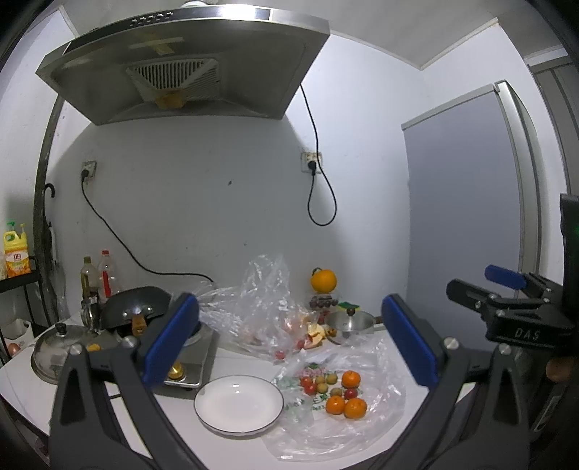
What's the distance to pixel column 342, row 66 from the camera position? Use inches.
about 37.1 in
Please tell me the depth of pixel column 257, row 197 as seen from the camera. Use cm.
about 85.1 cm
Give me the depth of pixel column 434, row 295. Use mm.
about 667 mm
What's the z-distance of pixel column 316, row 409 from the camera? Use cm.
about 34.3 cm
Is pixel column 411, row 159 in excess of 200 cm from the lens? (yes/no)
no
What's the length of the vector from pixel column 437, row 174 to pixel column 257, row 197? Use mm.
about 690 mm
